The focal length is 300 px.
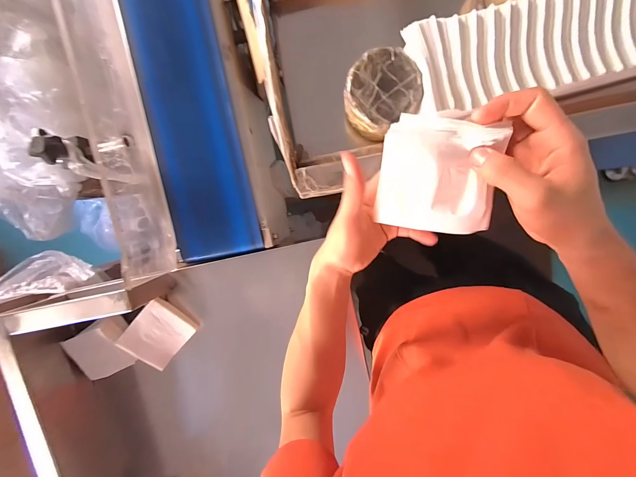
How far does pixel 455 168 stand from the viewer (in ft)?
0.833

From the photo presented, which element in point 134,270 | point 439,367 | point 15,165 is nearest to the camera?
point 439,367

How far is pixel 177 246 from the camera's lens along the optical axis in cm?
50.3

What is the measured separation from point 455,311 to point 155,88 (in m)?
0.555

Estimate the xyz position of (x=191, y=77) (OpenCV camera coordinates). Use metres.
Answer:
(-0.194, -0.248, 0.458)

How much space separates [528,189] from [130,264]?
0.453 meters

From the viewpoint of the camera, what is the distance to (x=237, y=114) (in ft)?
1.533

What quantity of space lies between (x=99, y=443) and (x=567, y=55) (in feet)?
2.903

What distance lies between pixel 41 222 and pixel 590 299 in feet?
3.382

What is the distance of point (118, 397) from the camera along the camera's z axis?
0.584 metres

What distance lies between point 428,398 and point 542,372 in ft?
0.287

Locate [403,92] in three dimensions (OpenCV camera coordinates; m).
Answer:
(0.095, -0.162, 0.330)

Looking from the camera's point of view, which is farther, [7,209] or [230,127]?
[7,209]

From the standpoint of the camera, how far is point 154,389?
0.651 m

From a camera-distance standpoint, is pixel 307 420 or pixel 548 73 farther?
pixel 307 420

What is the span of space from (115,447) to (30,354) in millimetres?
249

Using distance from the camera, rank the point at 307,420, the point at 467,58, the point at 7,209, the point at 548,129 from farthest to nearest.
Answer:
the point at 7,209
the point at 307,420
the point at 467,58
the point at 548,129

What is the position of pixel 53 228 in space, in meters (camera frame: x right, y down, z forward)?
(-0.658, -0.024, 0.738)

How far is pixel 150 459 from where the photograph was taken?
61.6 cm

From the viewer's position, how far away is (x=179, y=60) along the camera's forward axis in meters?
0.454

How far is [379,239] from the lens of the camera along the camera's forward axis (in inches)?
13.13

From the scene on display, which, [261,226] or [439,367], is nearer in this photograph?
[439,367]

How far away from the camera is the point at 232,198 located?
485mm
